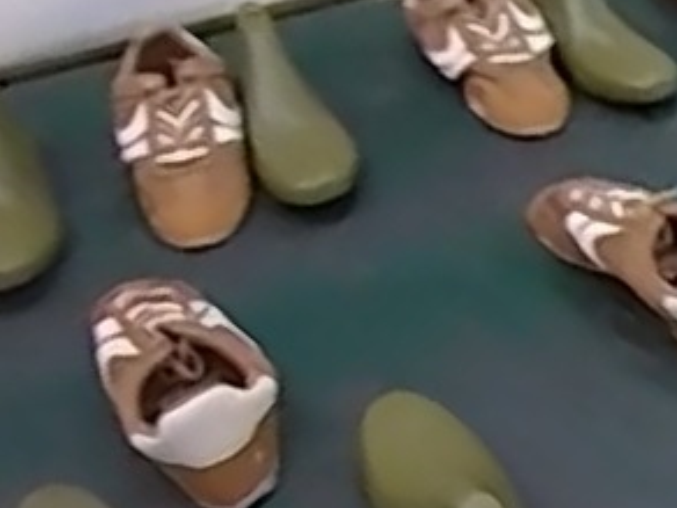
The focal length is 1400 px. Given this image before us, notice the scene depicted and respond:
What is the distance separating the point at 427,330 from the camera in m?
0.957

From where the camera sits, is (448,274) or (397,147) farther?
(397,147)

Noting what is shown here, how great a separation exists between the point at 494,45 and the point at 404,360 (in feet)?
1.147

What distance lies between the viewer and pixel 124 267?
3.344 ft

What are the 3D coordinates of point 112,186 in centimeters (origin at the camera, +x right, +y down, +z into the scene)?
(-17.3, -5.1, 112.8)

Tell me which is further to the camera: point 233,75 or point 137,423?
point 233,75

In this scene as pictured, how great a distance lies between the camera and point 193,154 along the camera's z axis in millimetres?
1094

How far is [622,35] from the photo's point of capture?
3.750 ft

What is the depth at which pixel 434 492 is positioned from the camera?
770 millimetres

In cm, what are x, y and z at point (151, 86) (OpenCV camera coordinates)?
(-14.1, -12.7, 112.3)

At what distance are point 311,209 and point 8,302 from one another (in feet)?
0.741

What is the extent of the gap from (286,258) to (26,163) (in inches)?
8.74

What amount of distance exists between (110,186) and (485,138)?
11.81 inches

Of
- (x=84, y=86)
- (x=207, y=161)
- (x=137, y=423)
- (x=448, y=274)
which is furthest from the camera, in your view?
(x=84, y=86)

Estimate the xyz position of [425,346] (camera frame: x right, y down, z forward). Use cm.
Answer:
(5.8, 6.2, 94.7)

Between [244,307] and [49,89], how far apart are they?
0.303 metres

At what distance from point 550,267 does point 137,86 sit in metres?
0.359

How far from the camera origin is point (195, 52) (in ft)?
3.688

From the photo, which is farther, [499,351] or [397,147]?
[397,147]

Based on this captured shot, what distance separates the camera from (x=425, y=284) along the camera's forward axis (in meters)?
0.993

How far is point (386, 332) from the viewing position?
963 millimetres

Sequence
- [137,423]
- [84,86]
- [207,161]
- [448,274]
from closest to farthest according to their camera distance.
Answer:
[137,423] → [448,274] → [207,161] → [84,86]

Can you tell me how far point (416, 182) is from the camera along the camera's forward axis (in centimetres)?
108.6
